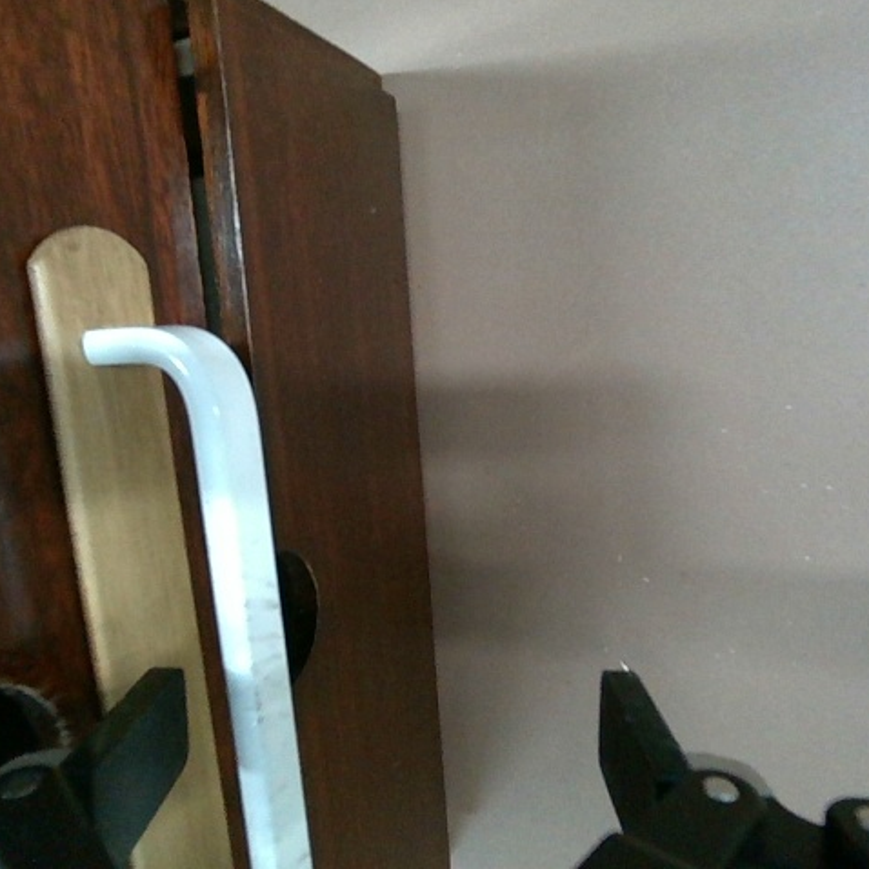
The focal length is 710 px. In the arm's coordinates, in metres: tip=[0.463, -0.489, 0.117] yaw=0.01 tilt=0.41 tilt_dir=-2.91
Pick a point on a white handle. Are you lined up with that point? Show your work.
White handle: at (199, 360)
Where the gripper would land: (534, 544)
Offset right in the picture ~ -0.029 m
Offset up in the picture ~ 0.081 m
Picture right, in the arm's axes = (cos(yaw), sin(yaw)) = (cos(0.01), sin(0.01)) = (1.000, 0.010)
Picture up, in the arm's axes = (-sin(yaw), cos(yaw)) = (-0.010, 1.000)
Move = offset right * picture right + offset up * picture up = -0.029 * (1.000, 0.010) + 0.081 * (-0.010, 1.000) = (-0.030, 0.081) m
New position = tip + move = (0.463, -0.489) + (-0.030, 0.081) = (0.433, -0.408) m
Length of the move = sqrt((-0.030)**2 + 0.081**2) = 0.086 m
Lined up (within 0.02 m)? 0.086 >= 0.02, so no
